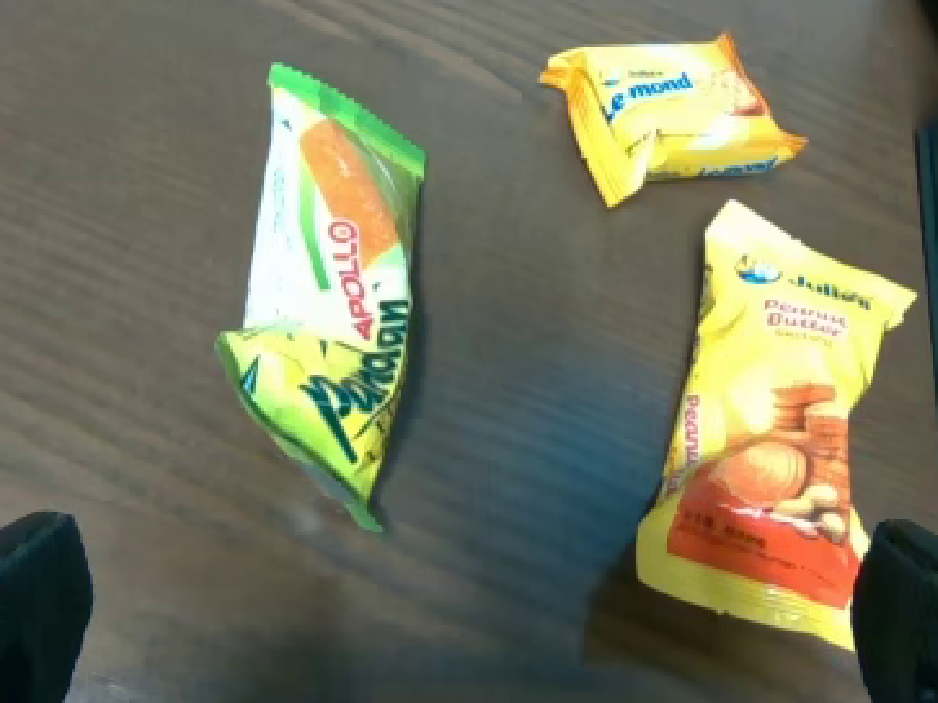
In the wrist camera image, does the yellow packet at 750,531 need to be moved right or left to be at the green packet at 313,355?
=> Left
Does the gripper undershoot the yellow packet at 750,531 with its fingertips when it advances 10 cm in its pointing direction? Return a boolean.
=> False
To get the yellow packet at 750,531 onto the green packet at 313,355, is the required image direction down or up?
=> Up
